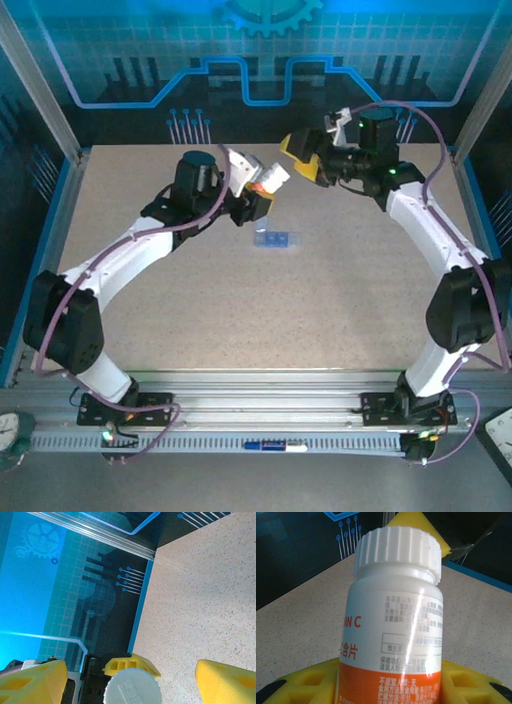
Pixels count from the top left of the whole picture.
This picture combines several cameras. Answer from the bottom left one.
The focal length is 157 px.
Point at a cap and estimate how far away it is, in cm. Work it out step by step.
Location: (133, 689)
Endpoints: (107, 685), (158, 685)
Span in pixels = 158 - 107 = 51 px
Physical span ≈ 3.9 cm
Distance = focal length · physical span / span in pixels = 157 · 3.9 / 51 = 12.0 cm
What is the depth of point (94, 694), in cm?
18.8
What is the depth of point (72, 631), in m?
0.712
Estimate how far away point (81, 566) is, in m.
0.704
